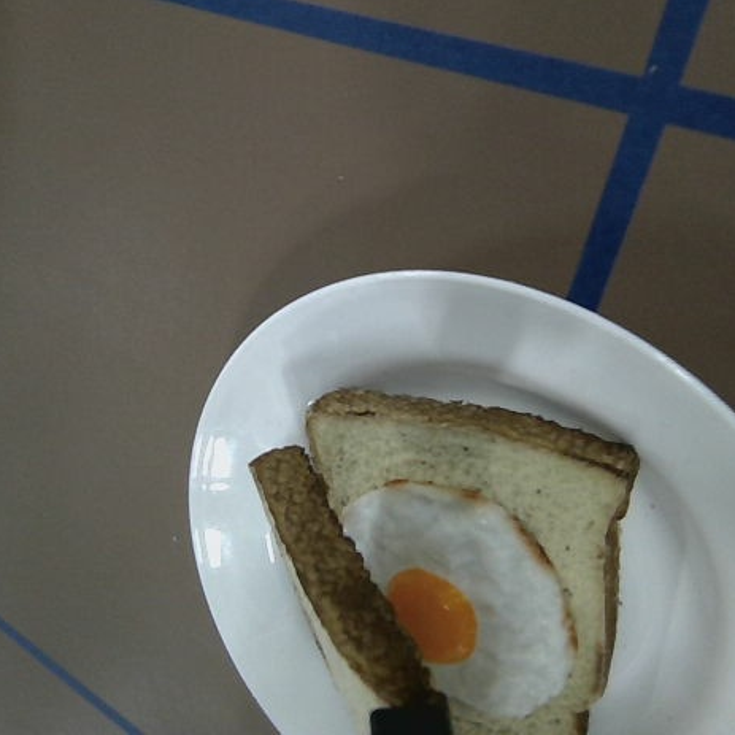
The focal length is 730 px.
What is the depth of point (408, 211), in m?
0.248
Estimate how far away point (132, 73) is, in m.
0.294
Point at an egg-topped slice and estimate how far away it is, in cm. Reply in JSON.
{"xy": [469, 583], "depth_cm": 23.9}
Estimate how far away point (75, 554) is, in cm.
41.1
